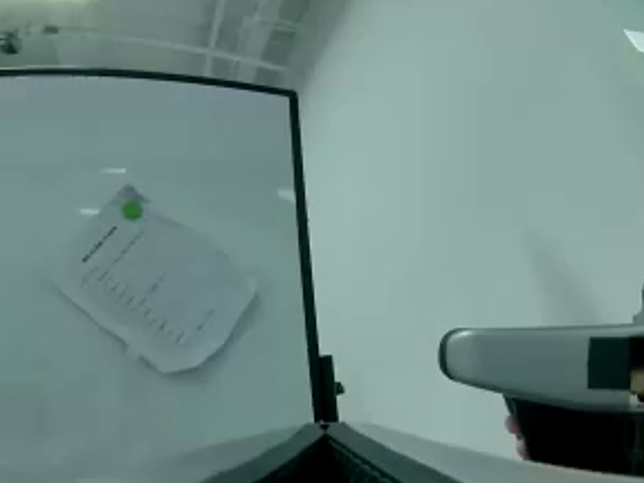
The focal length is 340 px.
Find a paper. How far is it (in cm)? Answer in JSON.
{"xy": [158, 286], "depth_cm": 51.2}
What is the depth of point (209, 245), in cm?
56.0
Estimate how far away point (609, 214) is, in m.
0.53
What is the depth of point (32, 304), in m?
0.43
